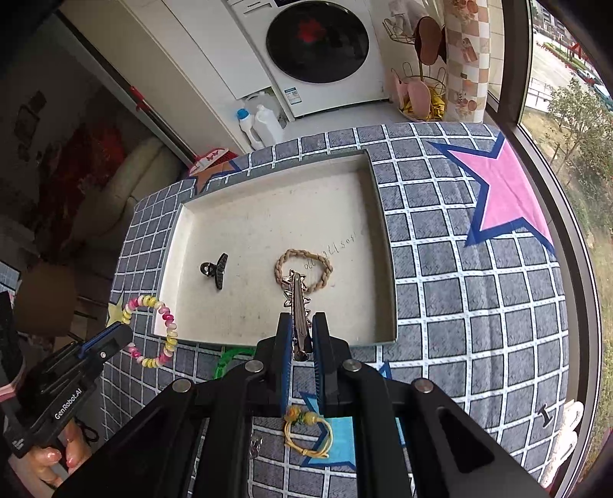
Kindly provide the distance between point (340, 102) and point (324, 102). Use mm. A rough figure will do.
95 millimetres

Need depth of point (472, 228) from the camera. Use mm. A rough figure will do.
200 millimetres

How far off is point (416, 360) from whoever took this picture? Use mm. A rough figure will do.
180 millimetres

which is deeper point (202, 350) or point (324, 102)
point (324, 102)

Identify the one closer to the camera: point (319, 285) or point (340, 102).
point (319, 285)

What is the distance between the camera and point (239, 337)? Use mm. A rough figure will do.
249 millimetres

how far away is point (239, 337) from point (472, 228)
Use mm. A rough figure will do.
283 millimetres

